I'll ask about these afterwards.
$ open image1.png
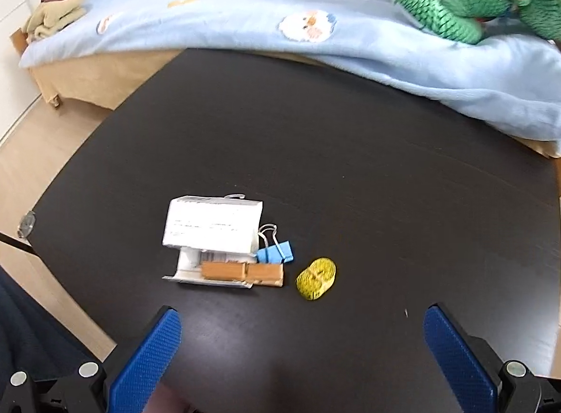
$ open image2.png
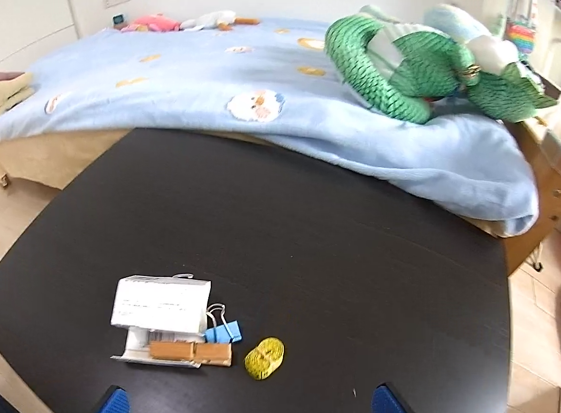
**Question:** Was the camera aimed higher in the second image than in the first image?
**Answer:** Yes.

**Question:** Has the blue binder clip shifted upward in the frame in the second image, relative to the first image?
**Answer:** No.

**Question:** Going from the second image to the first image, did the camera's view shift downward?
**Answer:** Yes.

